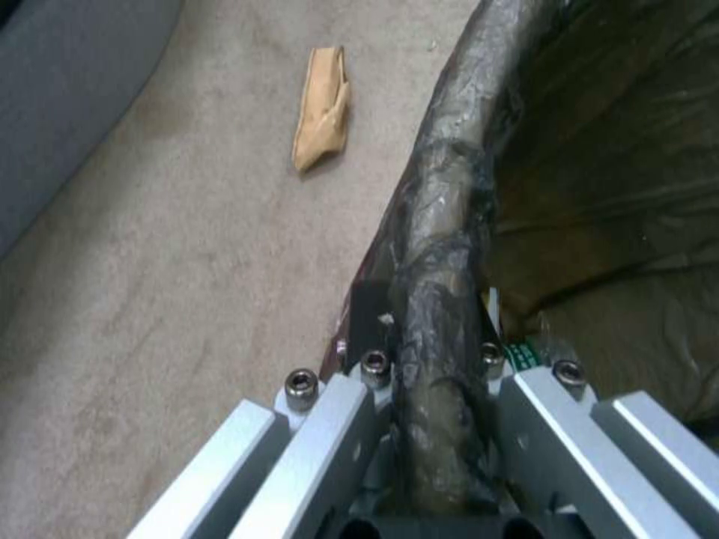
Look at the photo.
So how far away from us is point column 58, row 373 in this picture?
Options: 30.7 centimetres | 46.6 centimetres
46.6 centimetres
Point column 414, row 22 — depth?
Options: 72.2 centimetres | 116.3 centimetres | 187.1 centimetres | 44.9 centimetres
72.2 centimetres
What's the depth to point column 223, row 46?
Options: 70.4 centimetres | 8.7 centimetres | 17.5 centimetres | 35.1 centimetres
70.4 centimetres
